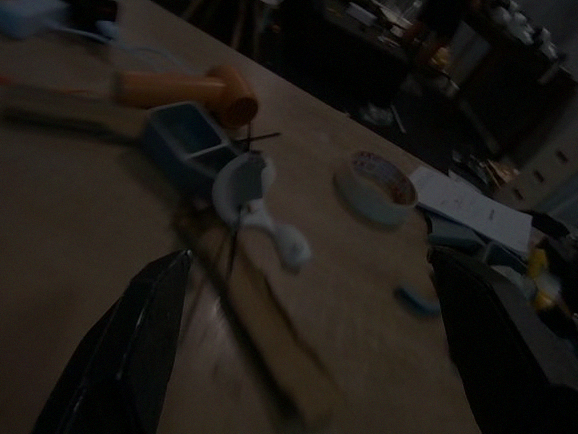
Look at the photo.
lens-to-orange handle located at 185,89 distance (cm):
41
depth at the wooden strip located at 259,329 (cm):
28
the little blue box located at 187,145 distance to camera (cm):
37
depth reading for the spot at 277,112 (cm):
53
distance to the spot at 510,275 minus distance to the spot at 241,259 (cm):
7
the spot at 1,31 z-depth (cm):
40
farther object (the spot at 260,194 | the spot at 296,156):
spot at 296,156
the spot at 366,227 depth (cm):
43
